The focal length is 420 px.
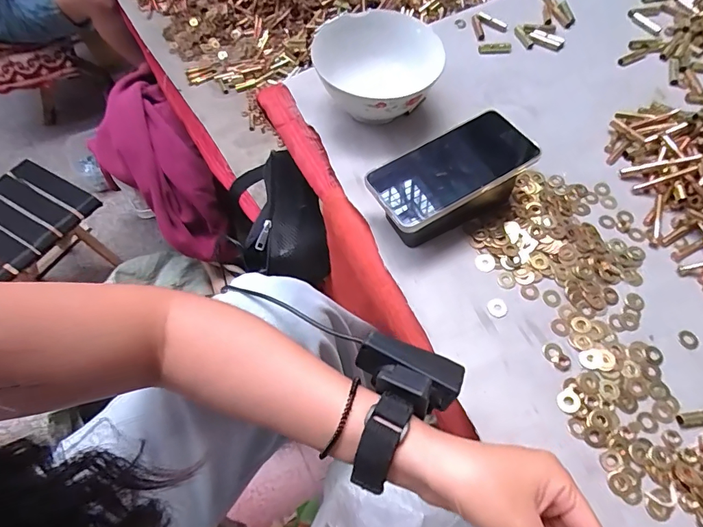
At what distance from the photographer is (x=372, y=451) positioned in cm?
25.1

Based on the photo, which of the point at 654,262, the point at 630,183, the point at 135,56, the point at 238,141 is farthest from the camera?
the point at 135,56

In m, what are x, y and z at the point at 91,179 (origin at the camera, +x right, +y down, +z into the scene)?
(-0.775, -0.250, 1.266)

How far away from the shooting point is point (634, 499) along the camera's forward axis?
320 mm

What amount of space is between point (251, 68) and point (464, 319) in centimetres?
75.4

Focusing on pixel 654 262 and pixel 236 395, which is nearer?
pixel 236 395

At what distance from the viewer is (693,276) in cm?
40.7

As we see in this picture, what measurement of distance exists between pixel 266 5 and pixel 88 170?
727mm

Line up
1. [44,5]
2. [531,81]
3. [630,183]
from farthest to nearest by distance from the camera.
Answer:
[44,5] → [531,81] → [630,183]

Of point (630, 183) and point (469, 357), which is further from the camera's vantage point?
point (630, 183)

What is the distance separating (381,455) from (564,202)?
0.34m

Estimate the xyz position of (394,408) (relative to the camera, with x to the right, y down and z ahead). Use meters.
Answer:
(0.026, 0.089, 0.259)

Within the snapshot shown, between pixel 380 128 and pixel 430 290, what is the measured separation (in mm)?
227

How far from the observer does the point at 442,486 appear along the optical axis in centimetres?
24.0

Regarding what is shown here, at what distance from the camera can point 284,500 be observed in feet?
2.54

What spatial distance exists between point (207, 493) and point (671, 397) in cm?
40.9

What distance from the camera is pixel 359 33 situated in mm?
489

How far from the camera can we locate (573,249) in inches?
16.51

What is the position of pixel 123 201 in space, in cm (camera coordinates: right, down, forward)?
(-67.6, -18.4, 125.9)

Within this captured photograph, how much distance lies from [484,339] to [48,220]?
97.4 cm

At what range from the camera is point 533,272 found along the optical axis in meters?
0.41

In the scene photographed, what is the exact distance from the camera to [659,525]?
0.31 metres

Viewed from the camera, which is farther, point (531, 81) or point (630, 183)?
point (531, 81)
